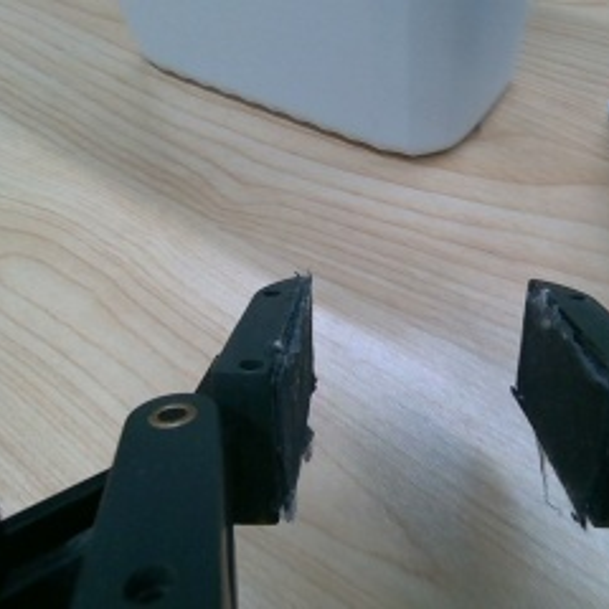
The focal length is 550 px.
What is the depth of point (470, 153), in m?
0.182
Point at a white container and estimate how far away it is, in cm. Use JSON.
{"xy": [386, 69], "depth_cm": 15.4}
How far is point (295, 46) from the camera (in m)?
0.165
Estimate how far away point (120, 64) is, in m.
0.221
